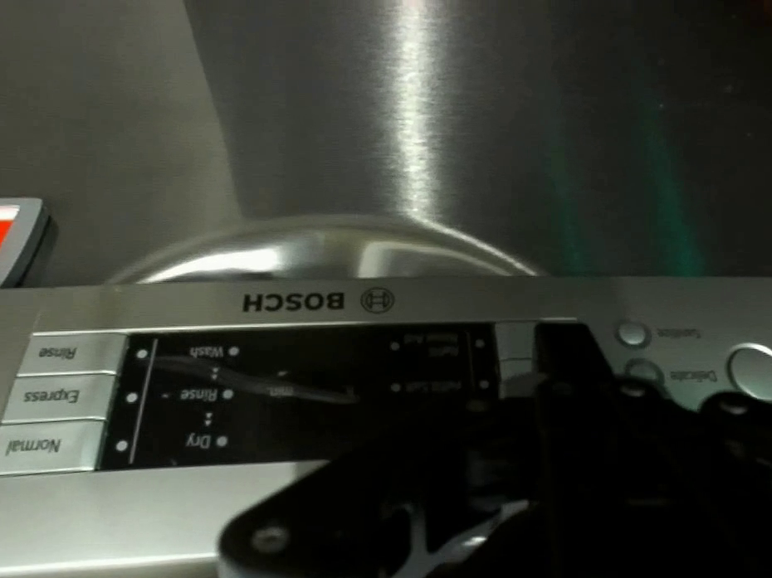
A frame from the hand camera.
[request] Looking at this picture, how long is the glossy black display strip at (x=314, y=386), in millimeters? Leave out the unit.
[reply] 118
